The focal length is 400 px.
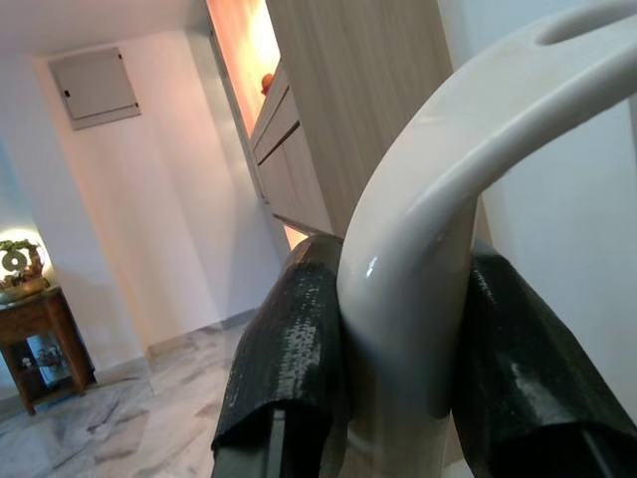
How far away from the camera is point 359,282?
0.06 meters

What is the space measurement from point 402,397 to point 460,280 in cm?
2.3

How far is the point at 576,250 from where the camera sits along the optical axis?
853 mm

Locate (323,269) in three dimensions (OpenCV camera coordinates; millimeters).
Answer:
(1, 6, 71)

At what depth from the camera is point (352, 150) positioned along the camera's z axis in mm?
1048

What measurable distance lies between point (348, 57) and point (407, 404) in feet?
3.54

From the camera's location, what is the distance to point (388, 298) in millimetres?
59

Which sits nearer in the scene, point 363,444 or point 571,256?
point 363,444

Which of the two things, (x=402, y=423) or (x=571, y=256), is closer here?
(x=402, y=423)

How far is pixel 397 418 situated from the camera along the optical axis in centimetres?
7.0

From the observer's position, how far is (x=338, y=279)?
0.07 m

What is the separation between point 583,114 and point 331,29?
107.4 cm

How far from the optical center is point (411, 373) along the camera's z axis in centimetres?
6.5

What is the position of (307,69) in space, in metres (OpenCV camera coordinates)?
(-0.030, -0.408, 1.008)

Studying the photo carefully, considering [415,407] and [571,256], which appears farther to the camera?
[571,256]

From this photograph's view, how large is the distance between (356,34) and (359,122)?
0.22m

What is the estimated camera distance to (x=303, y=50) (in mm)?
1001

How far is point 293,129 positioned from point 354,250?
3.689ft

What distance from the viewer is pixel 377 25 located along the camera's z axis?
104.5cm

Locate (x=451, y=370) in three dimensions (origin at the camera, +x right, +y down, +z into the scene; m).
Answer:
(0.022, 0.023, 0.067)

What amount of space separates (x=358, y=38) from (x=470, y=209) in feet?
3.61
